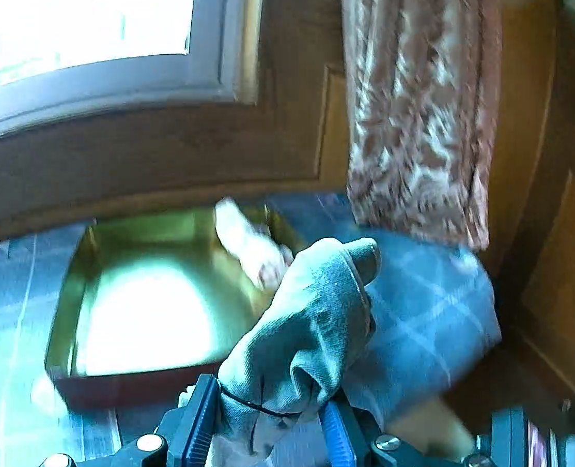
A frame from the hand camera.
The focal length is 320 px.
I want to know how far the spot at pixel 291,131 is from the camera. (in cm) 57.3 cm
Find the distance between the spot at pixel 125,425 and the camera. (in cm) 18.8 cm
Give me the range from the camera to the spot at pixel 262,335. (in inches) 3.8 in
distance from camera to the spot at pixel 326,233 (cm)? 51.8 cm
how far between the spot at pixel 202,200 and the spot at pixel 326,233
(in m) 0.223 m
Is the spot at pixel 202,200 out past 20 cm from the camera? yes
